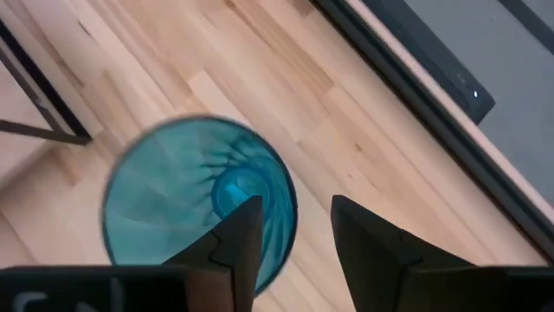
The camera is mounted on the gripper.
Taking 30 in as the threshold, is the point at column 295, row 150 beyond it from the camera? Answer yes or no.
no
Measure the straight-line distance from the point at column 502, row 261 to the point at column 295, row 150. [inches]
9.2
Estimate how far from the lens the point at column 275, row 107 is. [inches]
11.6
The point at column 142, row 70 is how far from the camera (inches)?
11.8
